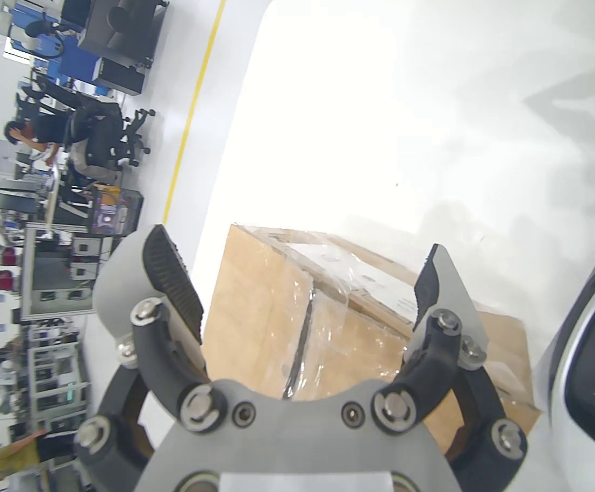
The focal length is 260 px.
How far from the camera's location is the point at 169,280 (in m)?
0.100

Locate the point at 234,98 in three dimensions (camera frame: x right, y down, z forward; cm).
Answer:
(-40.8, -95.1, 159.7)

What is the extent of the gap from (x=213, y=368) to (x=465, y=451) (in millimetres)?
248

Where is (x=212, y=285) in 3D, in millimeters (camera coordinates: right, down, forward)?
(-187, 86, 567)

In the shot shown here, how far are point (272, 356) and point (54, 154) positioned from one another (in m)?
3.595

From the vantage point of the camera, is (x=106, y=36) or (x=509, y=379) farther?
(x=106, y=36)

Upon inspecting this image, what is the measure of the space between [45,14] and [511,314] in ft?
13.045

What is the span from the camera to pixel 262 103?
479mm

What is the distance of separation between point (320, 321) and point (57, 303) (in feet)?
12.493

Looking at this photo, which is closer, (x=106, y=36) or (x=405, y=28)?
(x=405, y=28)

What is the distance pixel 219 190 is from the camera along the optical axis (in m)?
0.565

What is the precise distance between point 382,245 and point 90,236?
3363 millimetres

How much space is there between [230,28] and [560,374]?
91.09 inches

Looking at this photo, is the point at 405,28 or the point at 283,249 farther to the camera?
the point at 405,28

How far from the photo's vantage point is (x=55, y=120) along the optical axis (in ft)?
7.769

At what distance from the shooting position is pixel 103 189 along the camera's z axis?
2.377m

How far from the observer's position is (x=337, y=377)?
0.542ft

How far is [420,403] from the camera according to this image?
65 mm

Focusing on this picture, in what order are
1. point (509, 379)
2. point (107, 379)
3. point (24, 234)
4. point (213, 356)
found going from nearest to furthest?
point (509, 379)
point (213, 356)
point (24, 234)
point (107, 379)

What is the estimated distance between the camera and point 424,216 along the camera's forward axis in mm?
289

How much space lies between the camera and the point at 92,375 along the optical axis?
3576 mm

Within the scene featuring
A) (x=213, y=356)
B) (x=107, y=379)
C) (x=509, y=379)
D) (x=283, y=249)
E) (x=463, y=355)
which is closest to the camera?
(x=463, y=355)

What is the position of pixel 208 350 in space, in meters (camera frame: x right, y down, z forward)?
(-0.093, 0.109, 0.271)
